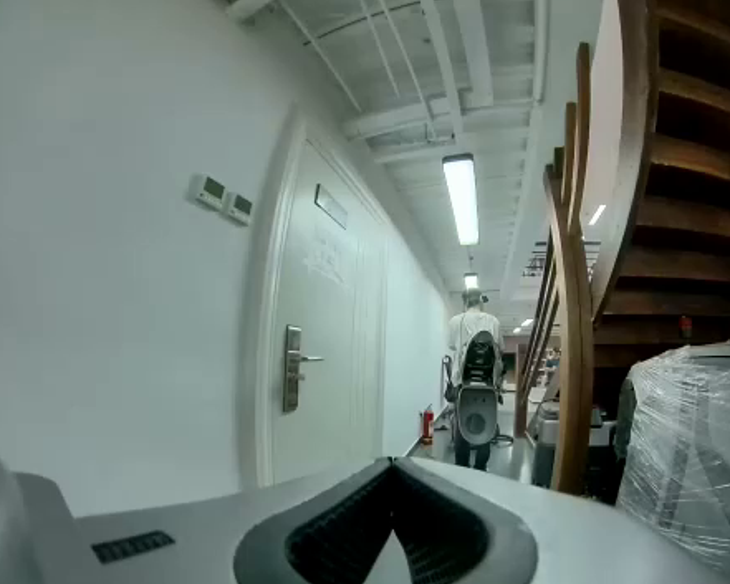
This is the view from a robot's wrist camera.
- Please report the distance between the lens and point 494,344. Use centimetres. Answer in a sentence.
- Relative to the camera, point 494,344 sits at a depth of 204.8 cm.
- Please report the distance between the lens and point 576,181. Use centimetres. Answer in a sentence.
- Relative to the camera, point 576,181 sits at a depth of 129.5 cm.
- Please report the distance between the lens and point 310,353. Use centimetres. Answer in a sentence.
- Relative to the camera, point 310,353 sits at a depth of 124.4 cm.
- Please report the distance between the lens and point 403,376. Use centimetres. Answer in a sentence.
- Relative to the camera, point 403,376 sits at a depth of 251.8 cm.
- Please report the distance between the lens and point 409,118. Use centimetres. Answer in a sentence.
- Relative to the camera, point 409,118 sits at a depth of 151.3 cm.
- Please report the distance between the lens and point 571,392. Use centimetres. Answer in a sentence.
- Relative to the camera, point 571,392 sits at a depth of 119.6 cm.
